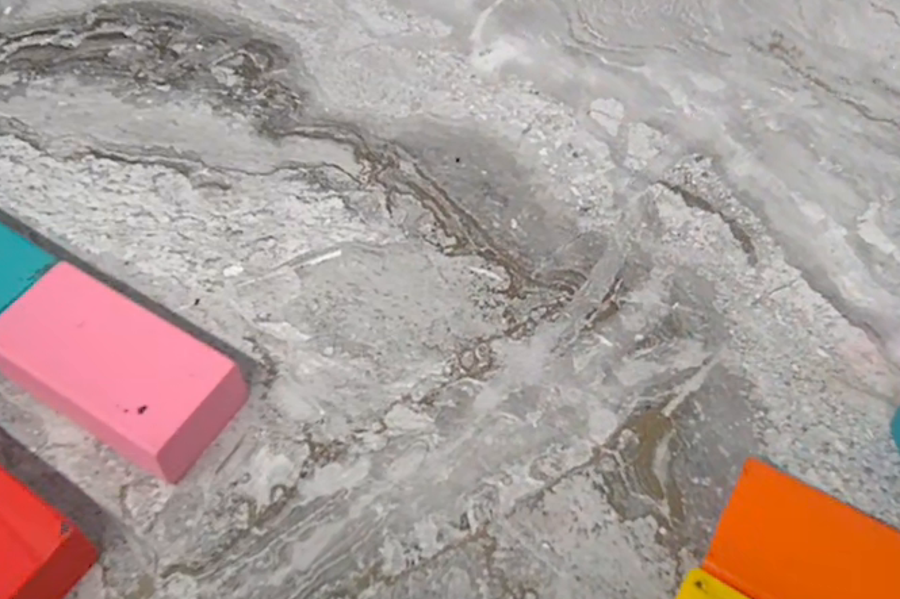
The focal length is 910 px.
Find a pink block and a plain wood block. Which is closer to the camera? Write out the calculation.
Pink block: at (75, 338), depth ≈ 22.5 cm
Plain wood block: at (877, 591), depth ≈ 19.2 cm
Compare the depths: 19.2 < 22.5
Closer: plain wood block
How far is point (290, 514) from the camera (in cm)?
21.5
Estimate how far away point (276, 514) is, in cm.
21.5
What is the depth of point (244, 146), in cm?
28.8
